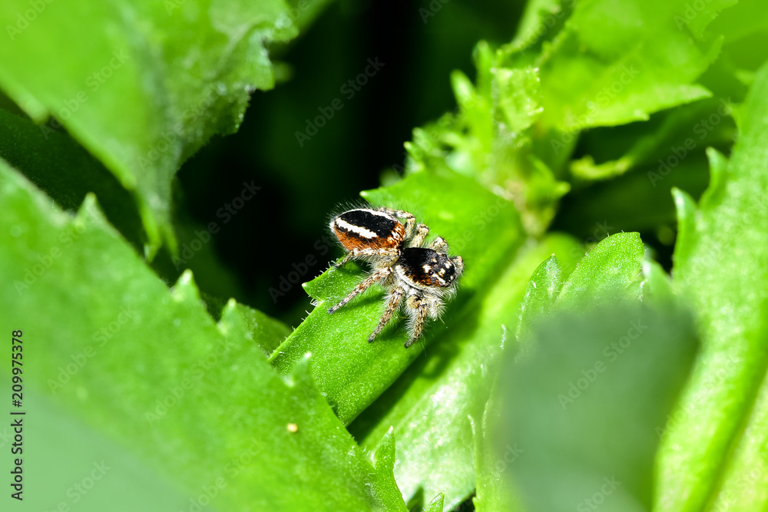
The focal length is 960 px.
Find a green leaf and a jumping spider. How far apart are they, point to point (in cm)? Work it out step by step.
Green leaf: at (356, 319), depth ≈ 5.1 cm
Jumping spider: at (398, 264), depth ≈ 5.8 cm
Offset in the image plane ≈ 0.4 cm
Depth offset = 5.8 − 5.1 = 0.7 cm
Straight-line distance = √(offset in the image plane² + depth offset²) = √(0.4² + 0.7²) = 0.8 cm
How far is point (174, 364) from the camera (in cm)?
4.3
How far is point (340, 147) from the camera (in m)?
0.063
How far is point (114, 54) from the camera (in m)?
0.044
